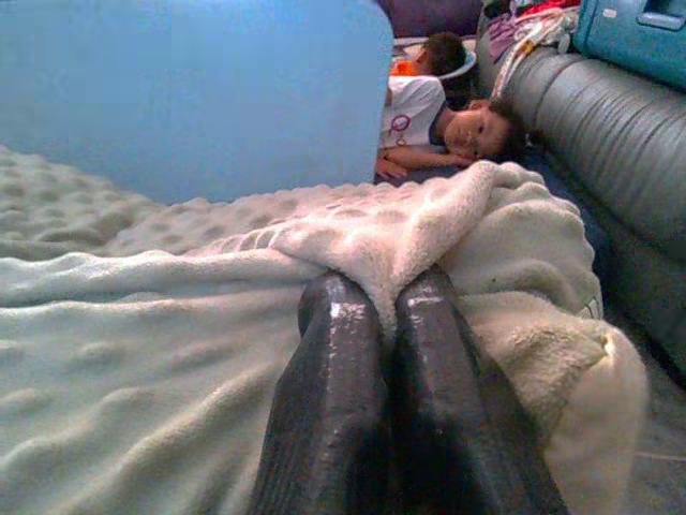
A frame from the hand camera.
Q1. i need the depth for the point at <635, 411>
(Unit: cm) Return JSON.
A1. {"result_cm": 7.0}

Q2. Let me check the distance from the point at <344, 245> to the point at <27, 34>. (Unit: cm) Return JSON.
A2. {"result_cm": 41.0}

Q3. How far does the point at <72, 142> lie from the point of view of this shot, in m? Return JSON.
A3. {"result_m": 0.387}

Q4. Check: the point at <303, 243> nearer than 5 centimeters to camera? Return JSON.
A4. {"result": false}

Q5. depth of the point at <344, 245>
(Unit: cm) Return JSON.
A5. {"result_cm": 9.2}

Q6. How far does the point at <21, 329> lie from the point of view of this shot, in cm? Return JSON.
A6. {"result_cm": 11.9}

